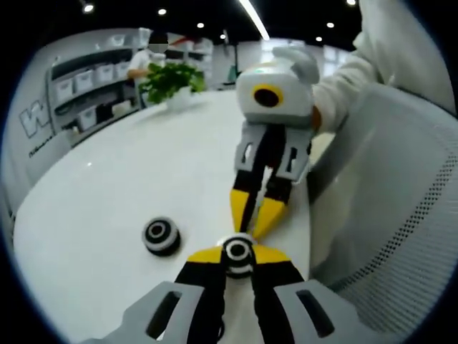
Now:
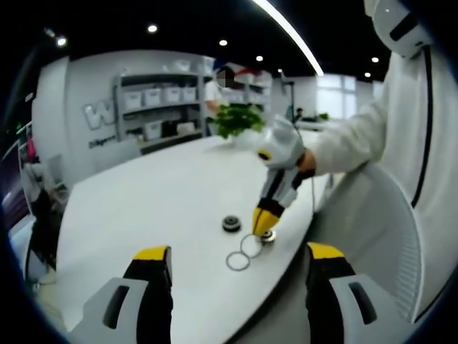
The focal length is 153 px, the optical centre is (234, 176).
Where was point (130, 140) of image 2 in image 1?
[58, 135]
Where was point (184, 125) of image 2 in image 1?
[119, 104]
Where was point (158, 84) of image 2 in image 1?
[91, 67]
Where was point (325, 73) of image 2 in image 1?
[271, 37]
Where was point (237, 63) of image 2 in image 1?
[177, 33]
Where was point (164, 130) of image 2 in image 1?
[99, 114]
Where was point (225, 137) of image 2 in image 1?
[158, 101]
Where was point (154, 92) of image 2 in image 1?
[86, 74]
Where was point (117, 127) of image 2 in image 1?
[52, 126]
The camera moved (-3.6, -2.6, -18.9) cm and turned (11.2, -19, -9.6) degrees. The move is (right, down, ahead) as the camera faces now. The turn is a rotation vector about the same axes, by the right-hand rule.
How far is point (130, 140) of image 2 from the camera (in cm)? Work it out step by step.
Match in image 1: (58, 135)
Lens distortion: too large to triangulate
Estimated depth ≈ 106.0 cm
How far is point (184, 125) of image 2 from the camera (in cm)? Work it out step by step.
Match in image 1: (119, 104)
Lens distortion: too large to triangulate
Estimated depth ≈ 255.3 cm
